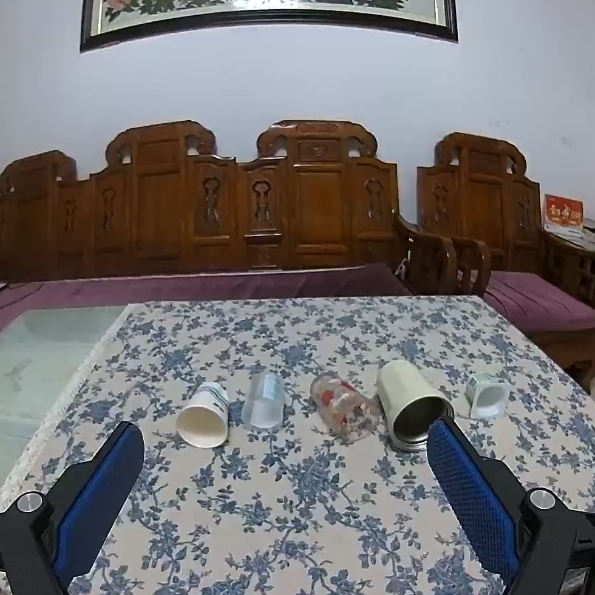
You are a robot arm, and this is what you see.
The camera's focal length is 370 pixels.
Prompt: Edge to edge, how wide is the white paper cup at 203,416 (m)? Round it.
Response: 0.07 m

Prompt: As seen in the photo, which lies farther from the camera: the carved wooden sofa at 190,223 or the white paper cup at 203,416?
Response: the carved wooden sofa

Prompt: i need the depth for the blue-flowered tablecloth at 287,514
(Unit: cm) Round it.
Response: 39 cm

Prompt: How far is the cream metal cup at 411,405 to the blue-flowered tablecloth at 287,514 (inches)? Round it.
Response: 9 in

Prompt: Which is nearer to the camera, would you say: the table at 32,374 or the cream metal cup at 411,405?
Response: the cream metal cup

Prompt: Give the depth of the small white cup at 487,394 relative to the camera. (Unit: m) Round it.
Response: 0.52 m

